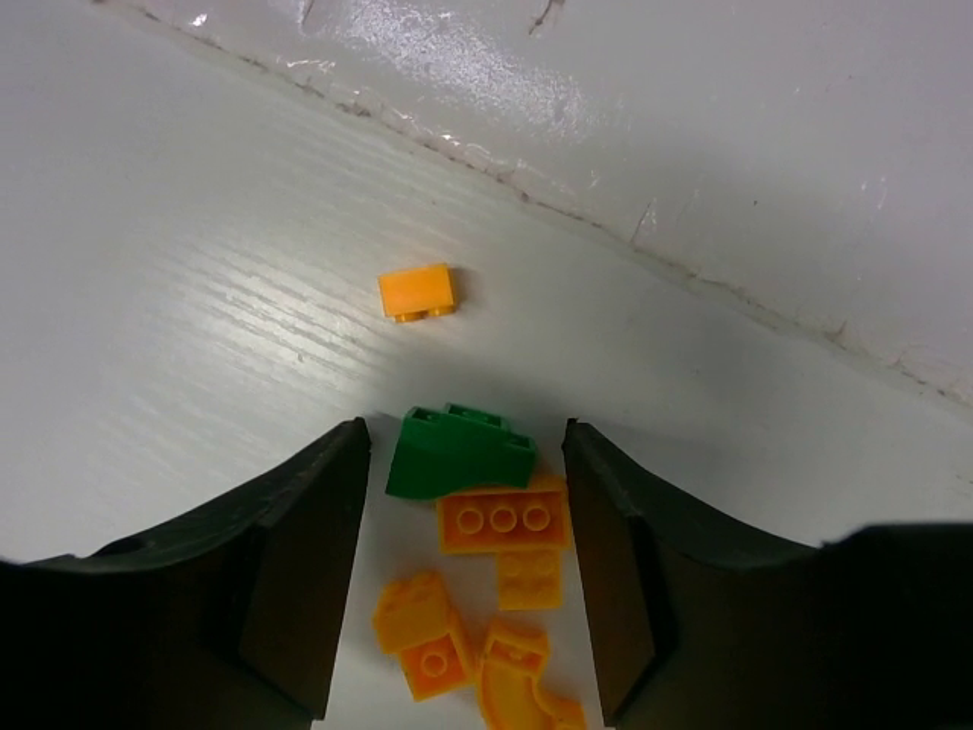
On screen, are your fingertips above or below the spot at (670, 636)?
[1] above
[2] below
[1]
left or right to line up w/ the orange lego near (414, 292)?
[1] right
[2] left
[2]
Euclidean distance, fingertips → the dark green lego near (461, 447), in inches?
0.4 inches
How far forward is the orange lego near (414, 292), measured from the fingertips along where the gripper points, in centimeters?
1.8 centimeters
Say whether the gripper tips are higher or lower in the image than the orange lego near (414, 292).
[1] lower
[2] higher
[1]
